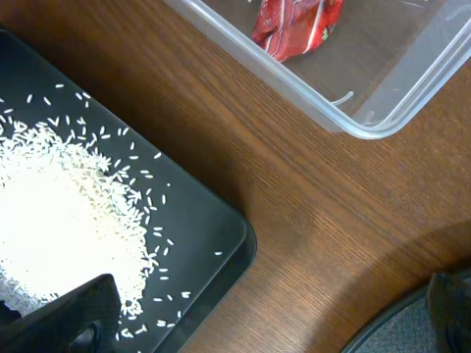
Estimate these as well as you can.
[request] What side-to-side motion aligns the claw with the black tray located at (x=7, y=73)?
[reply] About 201 mm to the left.
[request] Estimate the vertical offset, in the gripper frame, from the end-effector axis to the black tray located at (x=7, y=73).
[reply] You'd move 39 mm up.
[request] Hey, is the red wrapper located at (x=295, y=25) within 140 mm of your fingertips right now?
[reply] Nope.
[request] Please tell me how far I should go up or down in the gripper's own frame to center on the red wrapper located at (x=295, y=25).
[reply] You'd move 70 mm up.
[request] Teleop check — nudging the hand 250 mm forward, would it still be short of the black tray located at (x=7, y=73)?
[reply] Nope.
